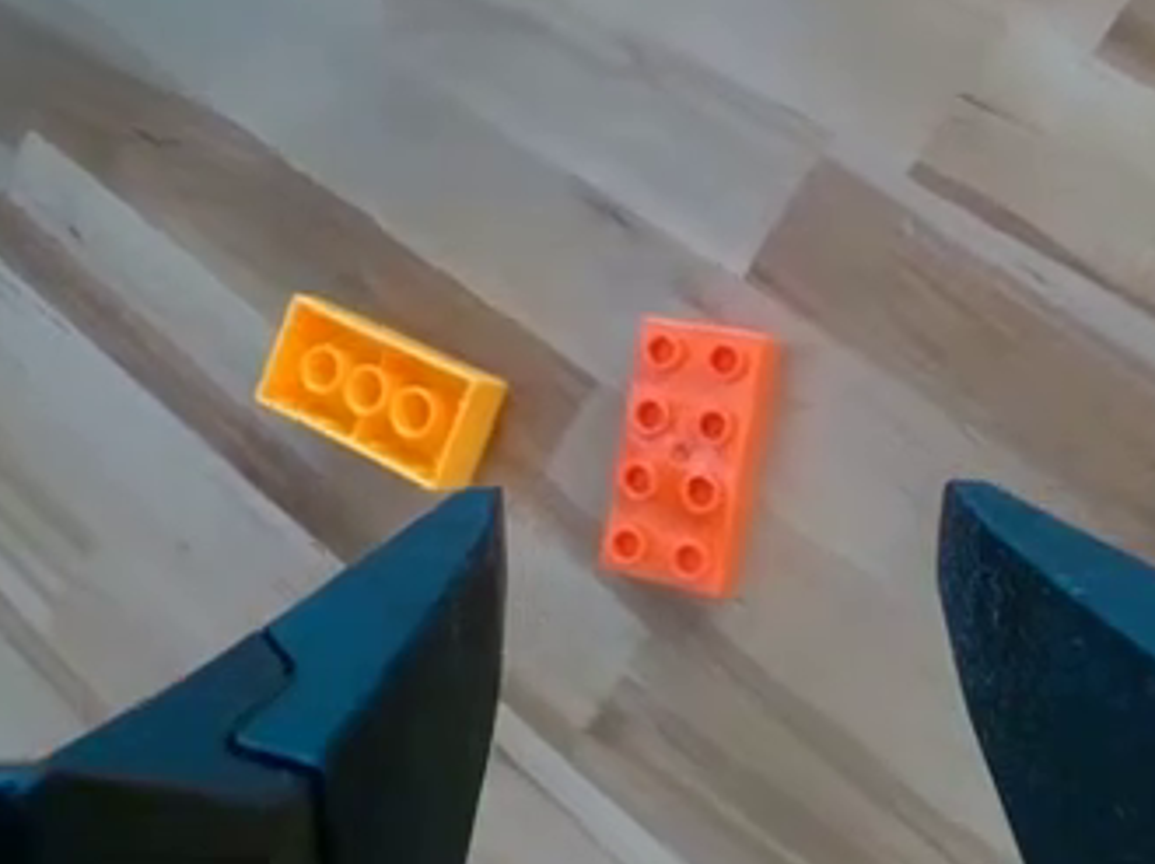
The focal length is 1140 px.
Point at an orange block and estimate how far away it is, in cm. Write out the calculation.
Position in the image: (687, 470)
Opposite edges: (668, 582), (713, 327)
Apparent size = sqrt((713 - 668)**2 + (582 - 327)**2) = 259 px
Real size ~ 6.3 cm
Depth = focal length * real size / apparent size = 1140 * 6.3 / 259 = 27.7 cm
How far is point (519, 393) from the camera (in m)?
0.317
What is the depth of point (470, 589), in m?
0.088
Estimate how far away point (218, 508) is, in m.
0.347
